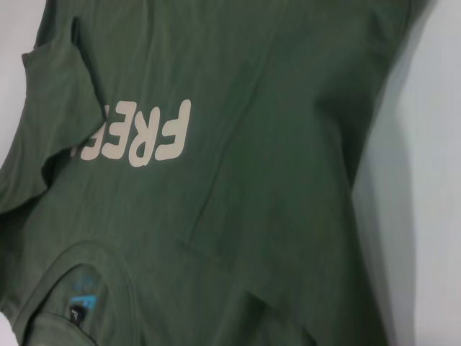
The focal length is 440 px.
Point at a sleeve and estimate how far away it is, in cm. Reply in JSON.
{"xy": [63, 113], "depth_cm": 45.5}
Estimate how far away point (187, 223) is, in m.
0.297
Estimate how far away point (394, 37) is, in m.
0.225
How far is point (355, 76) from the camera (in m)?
0.228
